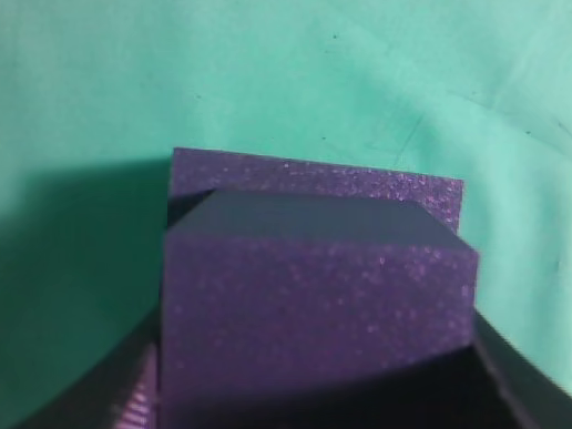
Taking depth into account, what's the distance between point (64, 374) and point (103, 141)? Measure in cm. Use a full sentence.
The vector from point (64, 374) to point (103, 141) has a length of 9.9 cm.

Report the depth value at point (201, 425). Measure in cm. Use a full sentence.
Seen from the camera, point (201, 425) lies at a depth of 9.3 cm.

Depth reading at point (498, 116)? Measure in cm. Use a full sentence.
The z-distance from the camera to point (498, 116) is 22.6 cm.

Point (12, 322): more than 50 cm from the lens or not?
No.

What distance is there between point (59, 163) and point (12, 322)? Measure in cm. Tell me briefly.
Straight-line distance, point (59, 163) to point (12, 322): 6.9 cm.

Please tell me the depth of point (59, 163) as seen from the camera. Measure in cm. Use a full sentence.
Along the camera's viewing axis, point (59, 163) is 23.2 cm out.

the depth at point (173, 108)? Measure in cm. Use a full sentence.
In this image, the depth of point (173, 108) is roughly 22.7 cm.

Q: distance between point (173, 108) and point (201, 425)? Measure in cm. Use a full sentence.
From point (173, 108) to point (201, 425) it is 15.9 cm.

